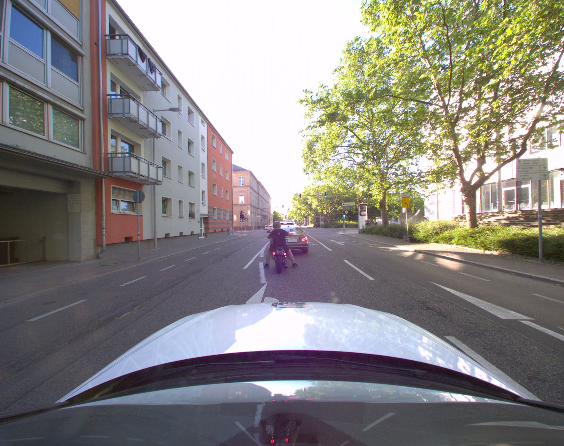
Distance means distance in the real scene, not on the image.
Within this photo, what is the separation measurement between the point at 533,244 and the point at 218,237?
2279cm

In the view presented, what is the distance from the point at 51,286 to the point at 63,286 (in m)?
0.23

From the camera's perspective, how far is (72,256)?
887cm

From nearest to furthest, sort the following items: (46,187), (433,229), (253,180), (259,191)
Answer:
(46,187) < (433,229) < (253,180) < (259,191)

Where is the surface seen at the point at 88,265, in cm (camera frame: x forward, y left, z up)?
(836, 784, -170)

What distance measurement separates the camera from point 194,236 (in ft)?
63.4

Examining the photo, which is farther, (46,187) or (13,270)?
(46,187)

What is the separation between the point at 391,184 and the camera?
70.6 ft

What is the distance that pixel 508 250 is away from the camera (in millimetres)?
8542

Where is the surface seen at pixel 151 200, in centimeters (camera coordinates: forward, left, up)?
(1312, 838, 130)

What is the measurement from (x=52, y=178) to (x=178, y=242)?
8.92 metres

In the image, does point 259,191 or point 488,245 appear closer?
point 488,245

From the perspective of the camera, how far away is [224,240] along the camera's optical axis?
20.2m

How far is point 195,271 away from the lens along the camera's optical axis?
728cm

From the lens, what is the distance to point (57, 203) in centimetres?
907

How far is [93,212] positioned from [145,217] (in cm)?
316

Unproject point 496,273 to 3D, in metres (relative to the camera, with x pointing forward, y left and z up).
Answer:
(6.34, -6.33, -1.53)

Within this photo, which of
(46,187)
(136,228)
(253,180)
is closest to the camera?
(46,187)

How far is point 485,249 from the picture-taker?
9.52 meters

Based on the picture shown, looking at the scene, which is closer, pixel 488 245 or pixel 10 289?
pixel 10 289

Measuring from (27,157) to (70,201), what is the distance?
3.06 metres

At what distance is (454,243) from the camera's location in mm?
11300

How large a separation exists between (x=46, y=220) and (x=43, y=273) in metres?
3.53
